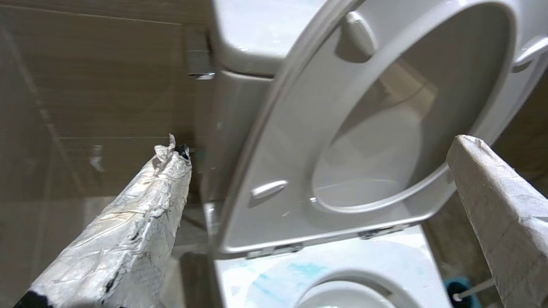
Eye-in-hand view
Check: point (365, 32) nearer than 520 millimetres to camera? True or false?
True.

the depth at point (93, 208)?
1014 millimetres.

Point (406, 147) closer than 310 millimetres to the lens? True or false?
False.

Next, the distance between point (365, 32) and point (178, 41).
443 millimetres.

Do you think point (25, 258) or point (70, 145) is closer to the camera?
Point (25, 258).

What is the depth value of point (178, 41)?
641 millimetres.

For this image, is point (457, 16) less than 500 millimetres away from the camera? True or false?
True.

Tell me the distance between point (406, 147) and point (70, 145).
753 millimetres.

